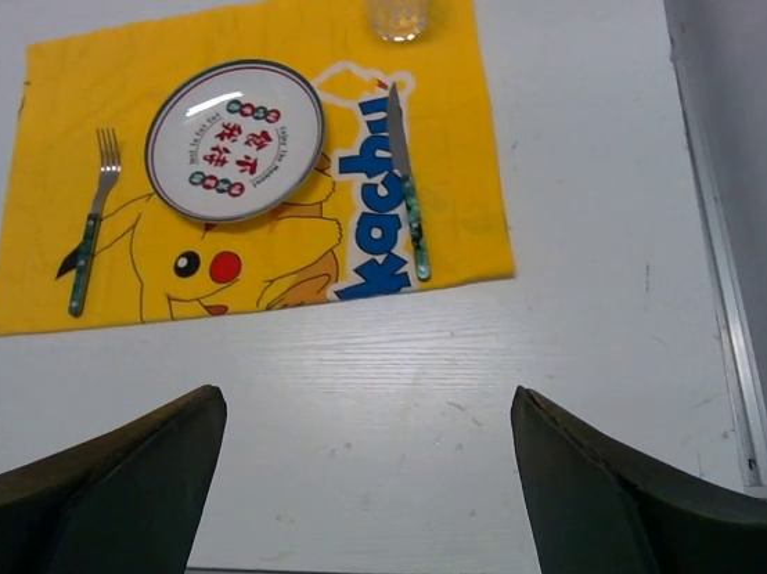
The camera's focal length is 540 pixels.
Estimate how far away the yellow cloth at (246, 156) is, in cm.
60.9
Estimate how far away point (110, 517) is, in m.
0.089
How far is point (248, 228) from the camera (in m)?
0.558
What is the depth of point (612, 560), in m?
0.085
